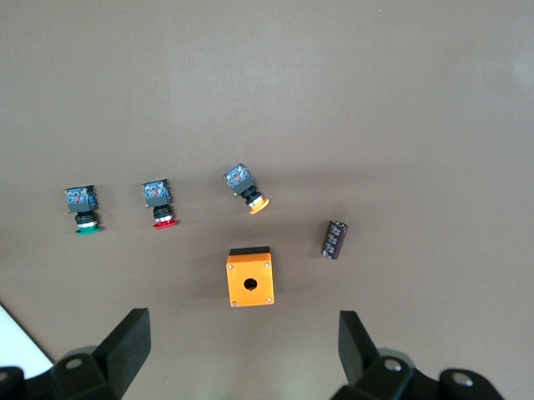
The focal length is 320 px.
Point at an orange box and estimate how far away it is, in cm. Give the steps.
Position in the image: (249, 266)
Opposite edges: (247, 247), (251, 305)
Span in the image = sqrt((251 - 247)^2 + (305 - 247)^2) = 58 px
Physical span ≈ 9.6 cm
Depth = focal length * physical span / span in the image = 320 * 9.6 / 58 = 53.0 cm
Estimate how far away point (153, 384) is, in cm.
63.8
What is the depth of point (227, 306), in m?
0.600
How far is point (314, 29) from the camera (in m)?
0.488
